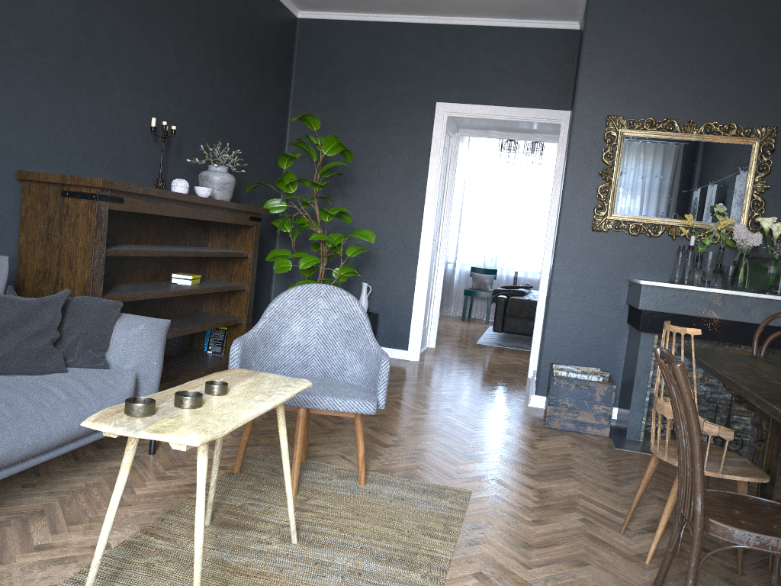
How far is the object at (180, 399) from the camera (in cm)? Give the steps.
Edges: (124, 411), (227, 389)
Actual span ≈ 27.9 cm
Span in pixels = √((227 - 124)² + (411 - 389)²) = 105 px
Focal length ≈ 680 px
Depth = focal length · actual span / span in pixels = 680 · 27.9 / 105 = 180.7 cm
